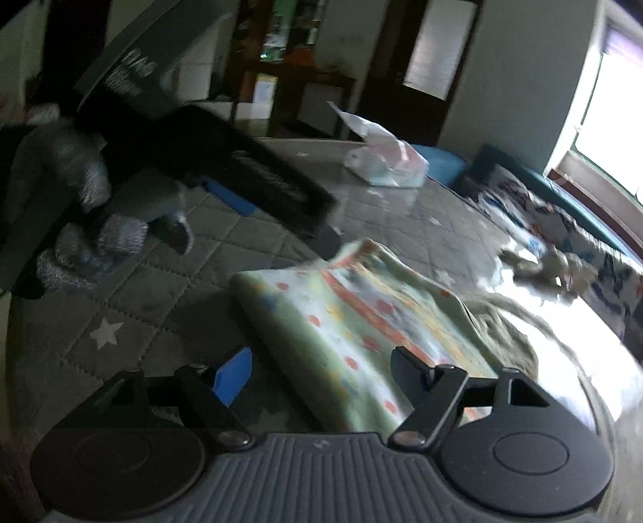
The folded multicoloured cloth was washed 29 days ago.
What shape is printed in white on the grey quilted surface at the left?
A star

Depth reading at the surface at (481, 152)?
152.2cm

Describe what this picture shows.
A black gripper and a gloved hand holding a similar black device are over a grey quilted surface with a folded colourful cloth on it, in a room with a bright window and a door.

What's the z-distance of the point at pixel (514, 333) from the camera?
25.4cm

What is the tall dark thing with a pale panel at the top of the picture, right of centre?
A door

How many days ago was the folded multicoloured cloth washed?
29 days ago

